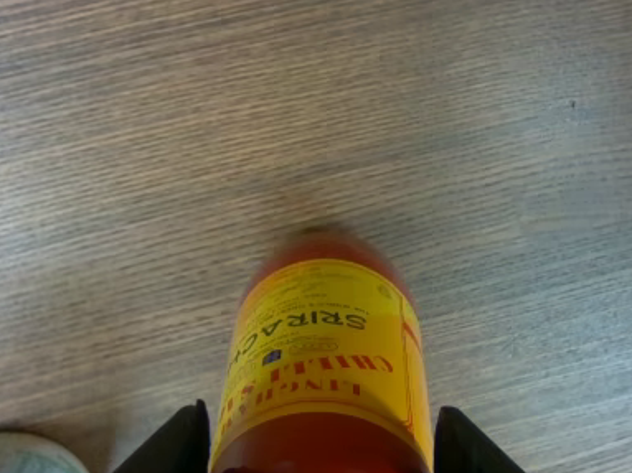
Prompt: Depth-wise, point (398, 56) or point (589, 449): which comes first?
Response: point (398, 56)

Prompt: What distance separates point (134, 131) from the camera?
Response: 198 millimeters

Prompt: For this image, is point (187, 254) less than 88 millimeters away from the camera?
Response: no

